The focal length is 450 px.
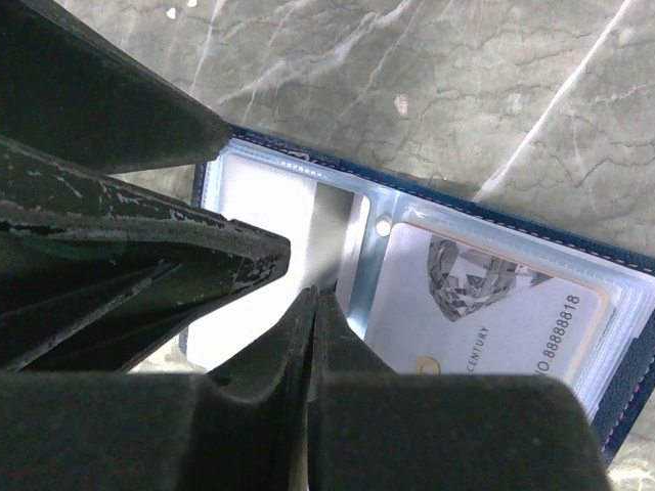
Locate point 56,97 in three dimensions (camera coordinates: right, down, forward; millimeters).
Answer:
(-69, -37, 112)

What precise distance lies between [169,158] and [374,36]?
73 millimetres

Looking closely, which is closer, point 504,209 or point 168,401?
point 168,401

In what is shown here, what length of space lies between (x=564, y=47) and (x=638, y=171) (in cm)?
3.5

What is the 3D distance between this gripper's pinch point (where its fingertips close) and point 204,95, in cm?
8.4

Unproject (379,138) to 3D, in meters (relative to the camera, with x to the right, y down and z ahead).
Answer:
(0.016, -0.032, 0.134)

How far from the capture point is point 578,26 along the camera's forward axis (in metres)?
0.10

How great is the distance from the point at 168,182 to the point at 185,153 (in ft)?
0.14

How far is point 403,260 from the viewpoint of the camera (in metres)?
0.12

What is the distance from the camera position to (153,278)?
91 millimetres

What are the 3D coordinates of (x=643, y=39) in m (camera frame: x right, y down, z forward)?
(0.071, -0.046, 0.097)

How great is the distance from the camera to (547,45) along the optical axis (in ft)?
0.35

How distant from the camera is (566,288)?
0.11 metres

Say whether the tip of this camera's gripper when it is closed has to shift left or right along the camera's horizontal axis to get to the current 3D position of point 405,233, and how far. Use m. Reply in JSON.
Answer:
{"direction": "right", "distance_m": 0.025}

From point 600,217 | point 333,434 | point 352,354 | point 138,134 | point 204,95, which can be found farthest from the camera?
point 204,95

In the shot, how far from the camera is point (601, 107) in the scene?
10.4cm

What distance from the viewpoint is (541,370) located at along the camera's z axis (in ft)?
0.37

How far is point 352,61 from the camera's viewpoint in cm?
13.1

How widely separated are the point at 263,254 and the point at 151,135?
0.06 meters

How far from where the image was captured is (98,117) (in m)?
0.12

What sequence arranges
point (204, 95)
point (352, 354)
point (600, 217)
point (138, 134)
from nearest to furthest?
point (352, 354), point (600, 217), point (138, 134), point (204, 95)

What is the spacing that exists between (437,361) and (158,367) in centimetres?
15.2

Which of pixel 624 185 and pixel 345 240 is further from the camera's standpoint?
pixel 345 240

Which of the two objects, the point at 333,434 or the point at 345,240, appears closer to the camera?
the point at 333,434

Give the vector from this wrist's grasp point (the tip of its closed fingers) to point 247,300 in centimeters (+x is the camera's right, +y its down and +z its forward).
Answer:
(-2.6, 0.2, 1.6)

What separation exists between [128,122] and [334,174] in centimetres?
6.1

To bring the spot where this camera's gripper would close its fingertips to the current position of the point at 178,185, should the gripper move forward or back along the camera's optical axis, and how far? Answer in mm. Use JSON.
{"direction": "forward", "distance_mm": 31}
